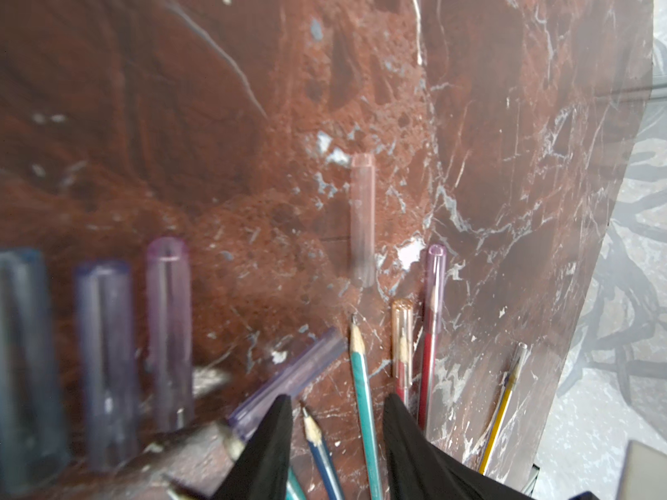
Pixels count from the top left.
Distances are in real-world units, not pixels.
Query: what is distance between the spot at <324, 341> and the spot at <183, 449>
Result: Around 0.056 m.
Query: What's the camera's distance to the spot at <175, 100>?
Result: That's 0.067 m.
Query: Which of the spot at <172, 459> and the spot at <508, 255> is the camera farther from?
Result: The spot at <508, 255>, by depth.
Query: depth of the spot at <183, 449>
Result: Its depth is about 0.087 m.
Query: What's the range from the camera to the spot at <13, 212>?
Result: Its depth is about 0.055 m.
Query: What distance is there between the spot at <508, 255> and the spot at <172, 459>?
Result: I'd say 0.240 m.
